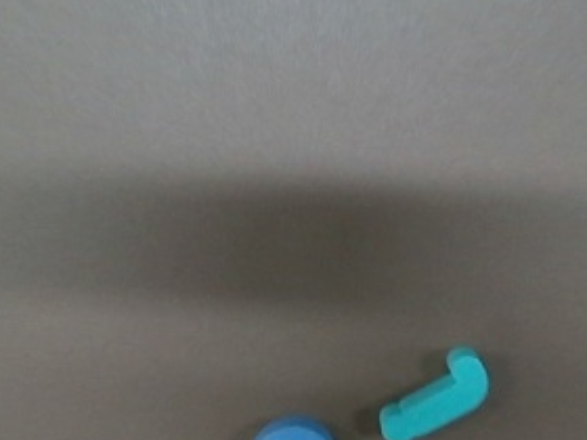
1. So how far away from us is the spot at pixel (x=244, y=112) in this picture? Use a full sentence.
From the viewpoint of this photo, the spot at pixel (x=244, y=112) is 215 mm away.
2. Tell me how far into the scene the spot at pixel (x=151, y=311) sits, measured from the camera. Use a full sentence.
From the look of it, the spot at pixel (x=151, y=311) is 223 mm from the camera.
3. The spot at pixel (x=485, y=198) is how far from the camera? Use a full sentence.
The distance between the camera and the spot at pixel (x=485, y=198) comes out to 218 mm.
